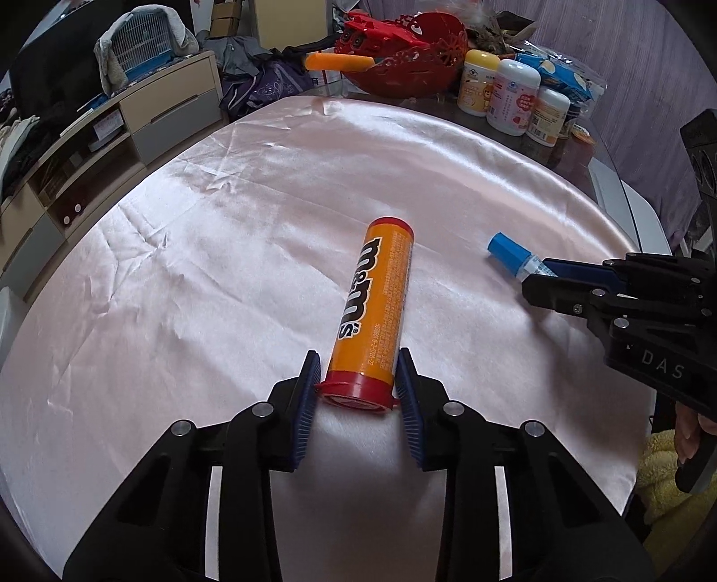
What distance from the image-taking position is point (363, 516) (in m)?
0.09

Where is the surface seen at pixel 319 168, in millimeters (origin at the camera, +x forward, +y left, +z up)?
(215, 34, 101)

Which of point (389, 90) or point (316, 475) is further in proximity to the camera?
point (389, 90)

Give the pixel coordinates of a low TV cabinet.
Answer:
[112,134]

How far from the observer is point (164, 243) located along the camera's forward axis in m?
0.17

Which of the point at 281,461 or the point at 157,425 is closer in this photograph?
the point at 281,461

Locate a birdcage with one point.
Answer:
(138,45)

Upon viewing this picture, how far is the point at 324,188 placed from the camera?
0.20 m

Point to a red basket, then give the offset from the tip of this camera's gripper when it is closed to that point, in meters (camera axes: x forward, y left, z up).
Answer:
(412, 58), offset (0.114, -0.066, 0.315)

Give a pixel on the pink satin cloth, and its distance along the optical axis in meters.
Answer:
(223, 223), 0.181 meters

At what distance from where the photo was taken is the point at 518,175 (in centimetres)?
20.0

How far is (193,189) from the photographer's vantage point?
20.8cm

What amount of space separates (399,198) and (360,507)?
192 millimetres

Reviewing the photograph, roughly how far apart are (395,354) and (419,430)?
0.131ft

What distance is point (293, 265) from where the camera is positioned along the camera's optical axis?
159mm

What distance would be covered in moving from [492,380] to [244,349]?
0.13 metres

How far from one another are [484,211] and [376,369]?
15.3 cm

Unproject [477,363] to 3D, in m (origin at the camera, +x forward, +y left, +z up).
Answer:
(0.127, -0.060, -0.038)

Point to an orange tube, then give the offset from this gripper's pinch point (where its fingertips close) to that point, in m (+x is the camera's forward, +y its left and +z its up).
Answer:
(339, 62), offset (0.110, 0.023, 0.298)

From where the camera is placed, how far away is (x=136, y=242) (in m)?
0.17

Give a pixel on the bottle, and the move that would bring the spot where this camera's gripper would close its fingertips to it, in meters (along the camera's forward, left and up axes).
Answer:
[511, 252], offset (0.012, -0.089, 0.056)

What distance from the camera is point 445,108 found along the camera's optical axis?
1.048 feet

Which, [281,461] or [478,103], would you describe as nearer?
[281,461]
